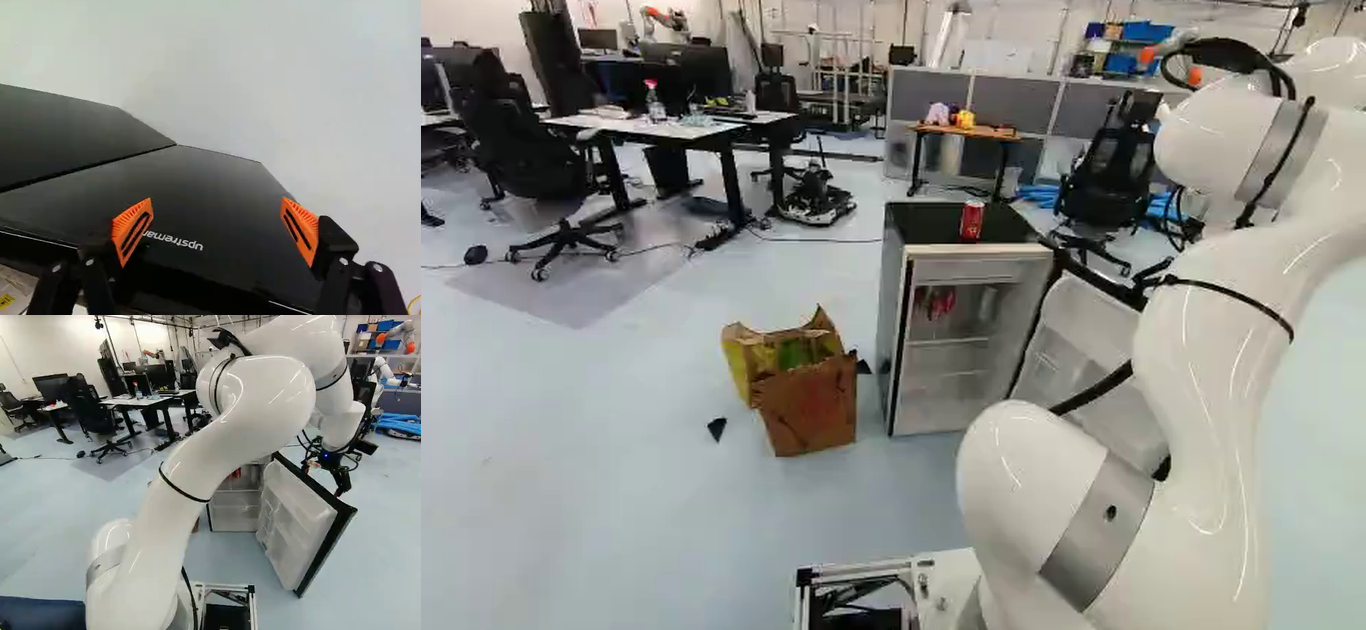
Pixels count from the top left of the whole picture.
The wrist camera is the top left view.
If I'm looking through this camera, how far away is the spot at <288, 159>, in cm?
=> Approximately 86.0 cm.
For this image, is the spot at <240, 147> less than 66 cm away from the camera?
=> no
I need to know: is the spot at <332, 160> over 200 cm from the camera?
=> no
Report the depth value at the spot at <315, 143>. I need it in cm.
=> The depth is 83.3 cm.
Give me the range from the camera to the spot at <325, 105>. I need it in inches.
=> Estimated at 31.6 in.
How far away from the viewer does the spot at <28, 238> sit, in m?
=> 0.157 m, roughly.
